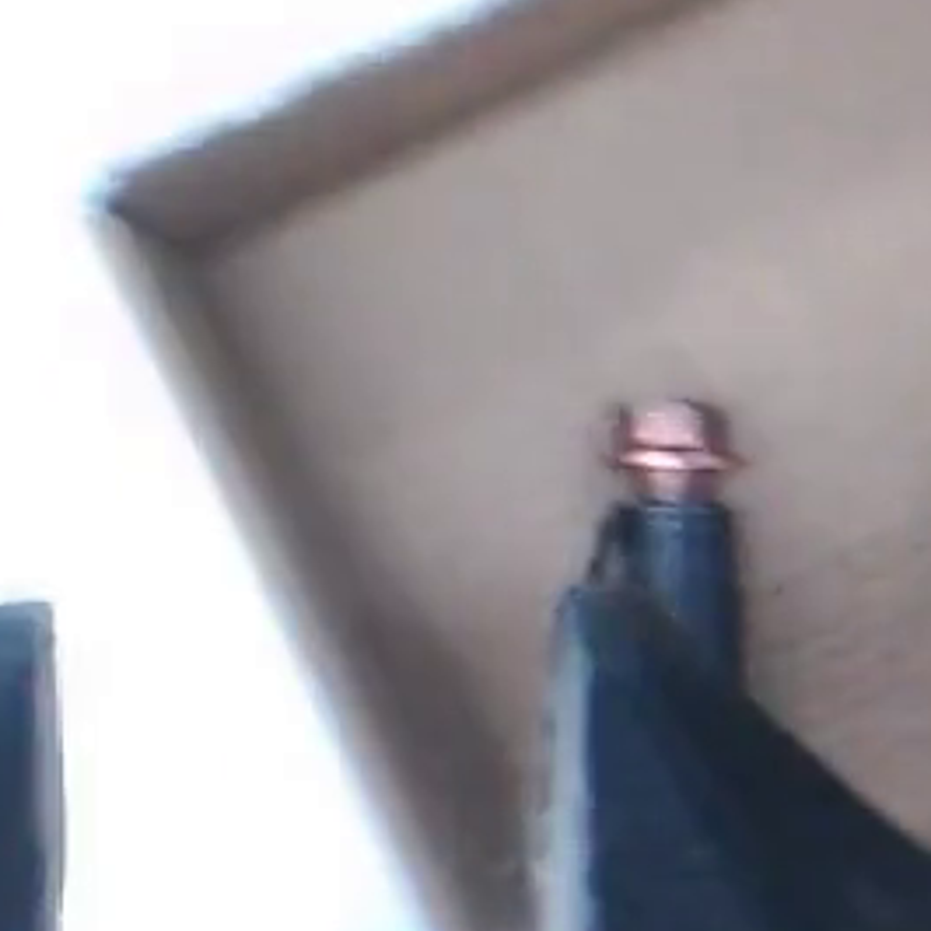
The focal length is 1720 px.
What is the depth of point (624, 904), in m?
0.098
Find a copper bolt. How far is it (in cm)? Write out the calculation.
Pixel: (670, 446)
Edges: (614, 449), (729, 449)
Span in pixels = 729 - 614 = 115 px
True span: about 2.1 cm
Depth = focal length * true span / span in pixels = 1720 * 2.1 / 115 = 31.4 cm
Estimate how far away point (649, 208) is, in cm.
33.6
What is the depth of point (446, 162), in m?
0.344
